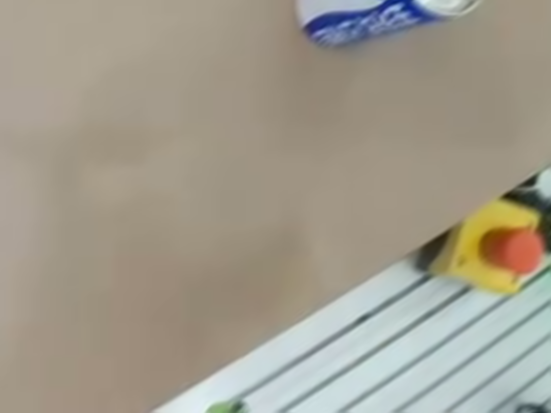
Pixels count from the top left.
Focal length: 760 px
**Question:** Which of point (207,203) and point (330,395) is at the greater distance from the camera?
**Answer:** point (330,395)

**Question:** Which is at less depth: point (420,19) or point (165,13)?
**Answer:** point (420,19)

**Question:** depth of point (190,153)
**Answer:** approximately 17.3 inches

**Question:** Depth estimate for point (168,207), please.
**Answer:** approximately 17.2 inches

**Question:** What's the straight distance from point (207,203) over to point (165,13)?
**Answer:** approximately 4.4 inches

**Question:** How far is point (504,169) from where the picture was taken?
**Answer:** approximately 19.9 inches

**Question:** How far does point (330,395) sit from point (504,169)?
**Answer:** approximately 9.6 inches

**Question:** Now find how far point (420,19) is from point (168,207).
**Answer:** approximately 7.1 inches

